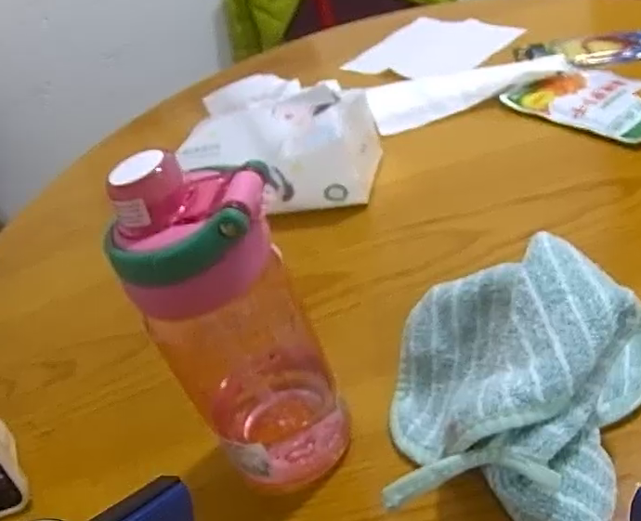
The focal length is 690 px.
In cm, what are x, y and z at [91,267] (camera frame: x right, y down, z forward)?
(-21.2, 0.3, 61.7)

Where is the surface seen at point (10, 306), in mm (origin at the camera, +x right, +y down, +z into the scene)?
(-296, 37, 614)

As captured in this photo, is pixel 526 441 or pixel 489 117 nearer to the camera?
pixel 526 441

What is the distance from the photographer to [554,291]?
0.992 feet

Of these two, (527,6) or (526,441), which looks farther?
(527,6)

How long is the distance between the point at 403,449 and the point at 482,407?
0.081 metres

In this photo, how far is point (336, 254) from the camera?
515 mm

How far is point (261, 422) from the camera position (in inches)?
13.03

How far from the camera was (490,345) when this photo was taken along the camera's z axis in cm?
34.2

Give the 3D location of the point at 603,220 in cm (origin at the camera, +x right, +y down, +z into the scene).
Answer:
(19.6, -3.1, 45.7)

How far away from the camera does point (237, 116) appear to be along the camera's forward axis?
569mm

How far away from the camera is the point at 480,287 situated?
350mm

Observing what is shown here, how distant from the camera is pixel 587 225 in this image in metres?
0.457

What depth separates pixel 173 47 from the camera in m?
1.731

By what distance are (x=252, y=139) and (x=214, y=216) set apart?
0.968ft

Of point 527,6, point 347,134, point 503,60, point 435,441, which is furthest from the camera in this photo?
point 527,6

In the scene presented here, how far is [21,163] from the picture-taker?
5.936ft

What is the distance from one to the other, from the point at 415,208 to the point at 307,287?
10.7cm

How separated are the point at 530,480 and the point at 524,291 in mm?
88

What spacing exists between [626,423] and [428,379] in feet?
0.365

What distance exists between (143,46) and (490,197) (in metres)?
1.429

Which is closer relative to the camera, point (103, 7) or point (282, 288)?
point (282, 288)

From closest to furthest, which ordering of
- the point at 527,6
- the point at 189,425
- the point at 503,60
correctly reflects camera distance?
the point at 189,425
the point at 503,60
the point at 527,6
